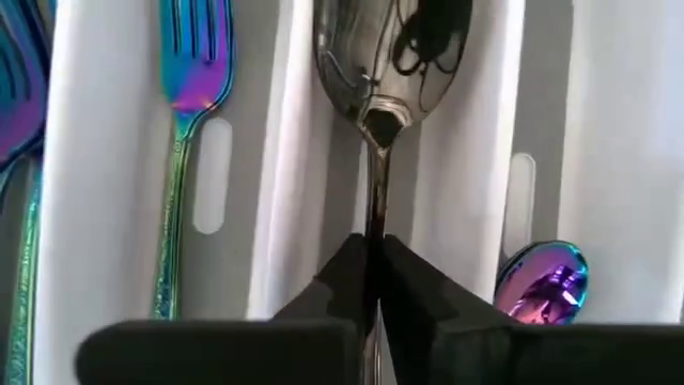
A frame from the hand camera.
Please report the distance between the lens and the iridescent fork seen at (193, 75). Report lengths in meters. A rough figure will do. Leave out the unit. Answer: 0.12
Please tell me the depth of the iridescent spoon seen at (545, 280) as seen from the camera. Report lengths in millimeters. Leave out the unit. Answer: 111
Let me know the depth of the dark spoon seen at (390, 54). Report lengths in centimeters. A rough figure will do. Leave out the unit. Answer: 9
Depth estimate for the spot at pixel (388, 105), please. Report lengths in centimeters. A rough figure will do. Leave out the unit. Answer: 10
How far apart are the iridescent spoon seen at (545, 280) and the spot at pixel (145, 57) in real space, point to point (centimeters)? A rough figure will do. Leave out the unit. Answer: 15
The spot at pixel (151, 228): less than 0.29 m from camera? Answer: yes
